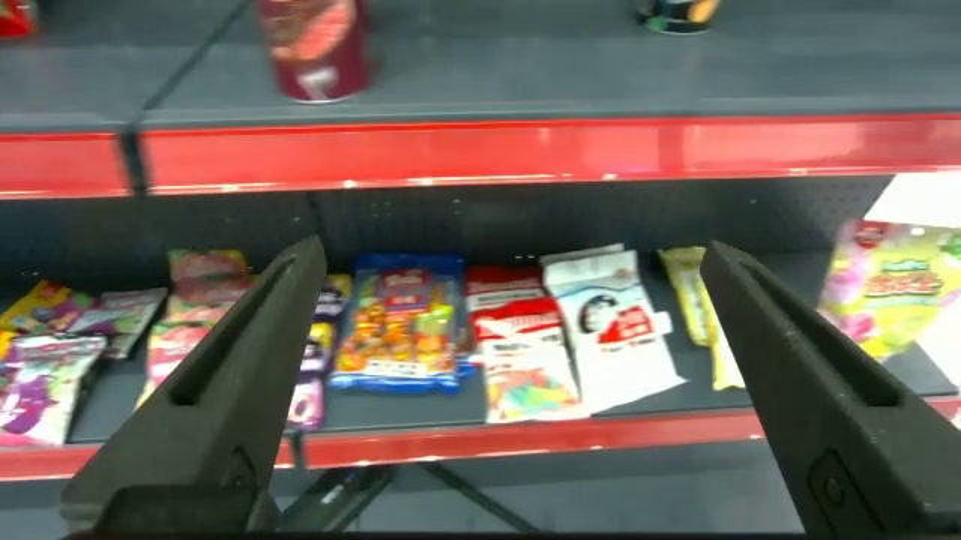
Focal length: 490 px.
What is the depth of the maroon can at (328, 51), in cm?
30.4
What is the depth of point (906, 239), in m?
0.60
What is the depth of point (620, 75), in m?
0.36
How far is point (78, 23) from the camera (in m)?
0.46
